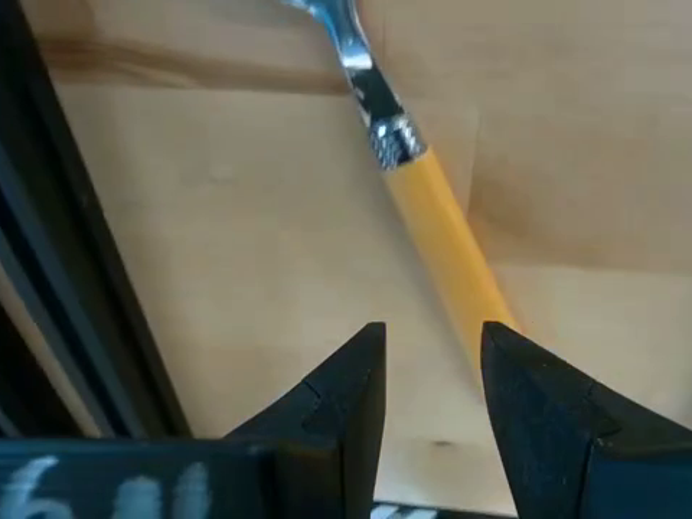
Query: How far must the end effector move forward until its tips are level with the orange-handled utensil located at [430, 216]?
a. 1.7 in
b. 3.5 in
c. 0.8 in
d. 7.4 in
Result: c.
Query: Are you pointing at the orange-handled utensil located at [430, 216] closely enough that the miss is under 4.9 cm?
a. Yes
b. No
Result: a.
